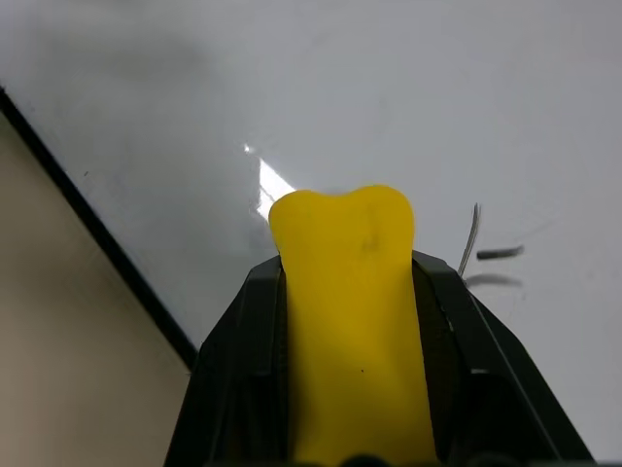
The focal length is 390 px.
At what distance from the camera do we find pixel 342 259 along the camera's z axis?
0.088 m

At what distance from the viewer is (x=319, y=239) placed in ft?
0.295

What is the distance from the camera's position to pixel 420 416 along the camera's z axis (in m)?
0.074

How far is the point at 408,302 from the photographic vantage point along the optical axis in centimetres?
8.5

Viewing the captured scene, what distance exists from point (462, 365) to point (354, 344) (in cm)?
2.4

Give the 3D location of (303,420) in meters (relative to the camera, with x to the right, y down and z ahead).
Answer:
(0.000, 0.037, 0.074)

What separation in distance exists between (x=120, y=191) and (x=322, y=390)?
0.093 metres

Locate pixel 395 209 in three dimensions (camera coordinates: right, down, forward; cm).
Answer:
(2.2, -0.6, 9.3)

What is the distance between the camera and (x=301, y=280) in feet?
0.283

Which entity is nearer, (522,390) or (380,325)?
(522,390)

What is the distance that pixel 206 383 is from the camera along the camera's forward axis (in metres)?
0.062

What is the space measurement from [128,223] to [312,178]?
0.061m

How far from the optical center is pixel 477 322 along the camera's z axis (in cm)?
6.8

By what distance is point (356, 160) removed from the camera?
131 millimetres

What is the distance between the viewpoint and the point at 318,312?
0.083 m

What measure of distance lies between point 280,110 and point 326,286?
0.075m

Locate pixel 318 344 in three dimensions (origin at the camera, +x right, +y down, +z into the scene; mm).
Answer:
(3, 23, 80)

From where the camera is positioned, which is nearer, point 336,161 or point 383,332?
point 383,332

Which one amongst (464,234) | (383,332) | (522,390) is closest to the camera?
(522,390)

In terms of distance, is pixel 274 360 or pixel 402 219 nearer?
pixel 274 360

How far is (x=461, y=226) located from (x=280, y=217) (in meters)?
0.063

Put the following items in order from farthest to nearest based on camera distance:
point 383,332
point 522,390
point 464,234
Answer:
point 464,234 → point 383,332 → point 522,390
